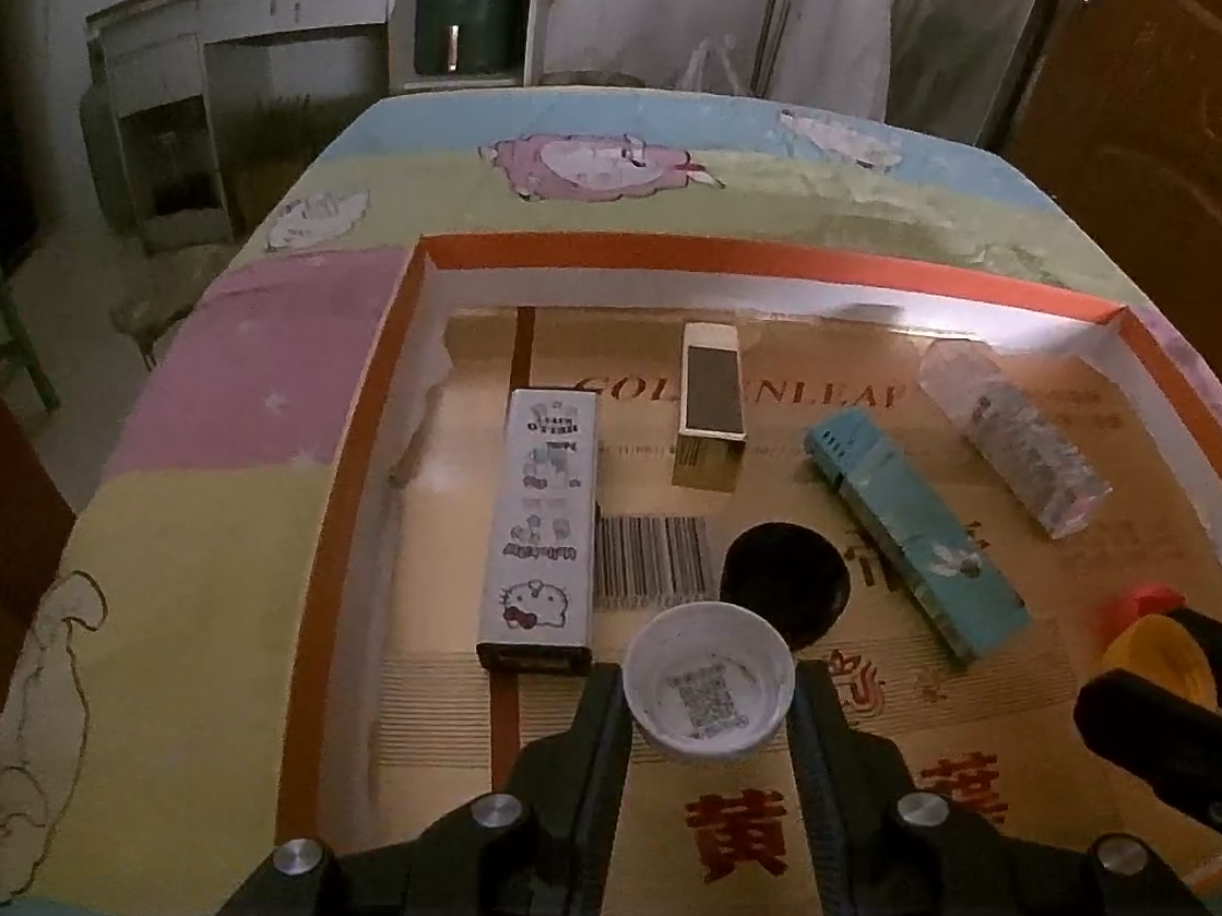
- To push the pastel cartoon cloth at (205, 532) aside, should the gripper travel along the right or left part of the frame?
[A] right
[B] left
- [B] left
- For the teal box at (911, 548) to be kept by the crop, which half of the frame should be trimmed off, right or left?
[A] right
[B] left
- [B] left
